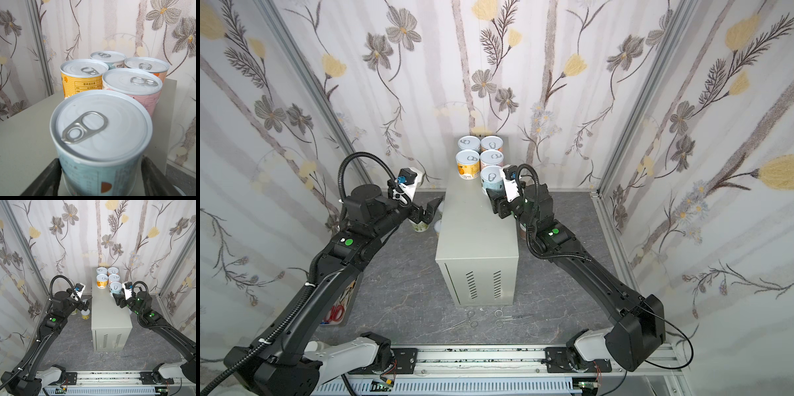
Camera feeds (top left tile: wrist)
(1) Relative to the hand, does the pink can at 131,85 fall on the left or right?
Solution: right
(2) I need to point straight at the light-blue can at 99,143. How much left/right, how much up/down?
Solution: left 0.0 cm / up 3.2 cm
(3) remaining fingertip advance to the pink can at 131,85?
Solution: 6.8 cm
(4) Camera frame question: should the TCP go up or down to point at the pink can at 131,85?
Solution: up
